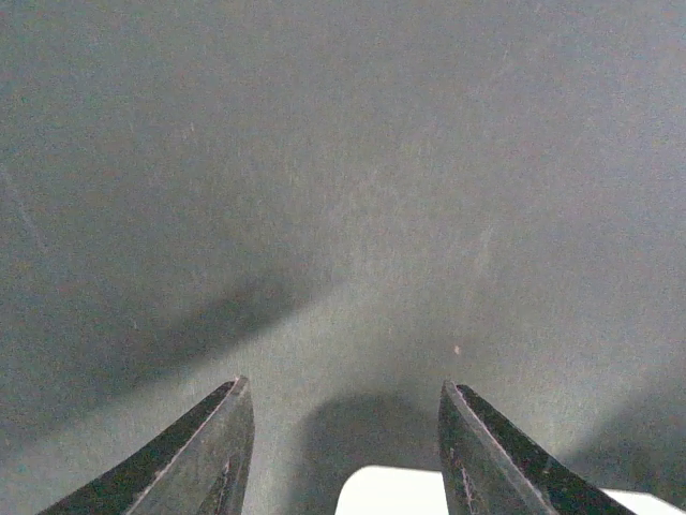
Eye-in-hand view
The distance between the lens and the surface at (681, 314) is 194 mm.
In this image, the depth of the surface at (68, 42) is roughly 100 mm.
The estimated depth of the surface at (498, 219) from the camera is 151 mm.
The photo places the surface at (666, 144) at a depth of 192 mm.
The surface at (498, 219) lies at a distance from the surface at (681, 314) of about 119 mm.
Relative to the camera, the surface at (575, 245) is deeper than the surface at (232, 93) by 51 mm.
